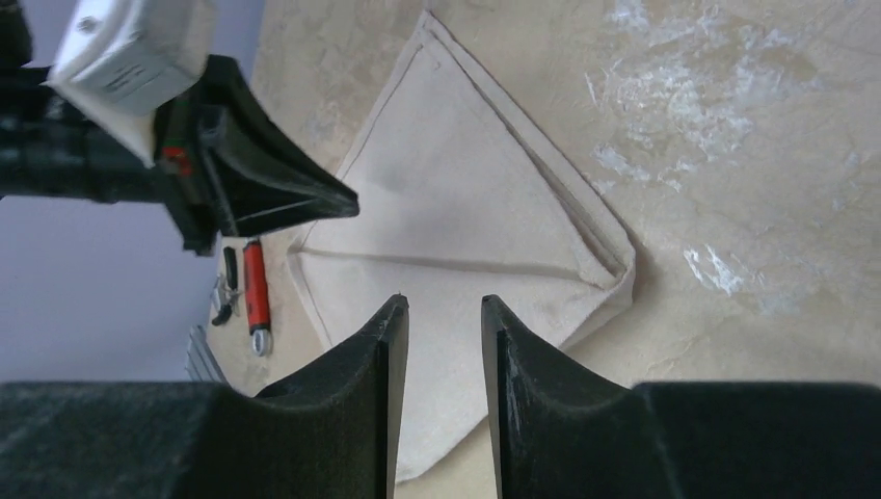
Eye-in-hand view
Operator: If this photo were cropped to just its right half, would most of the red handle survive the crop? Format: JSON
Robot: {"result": "no"}
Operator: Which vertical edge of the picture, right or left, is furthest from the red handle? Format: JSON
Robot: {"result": "right"}
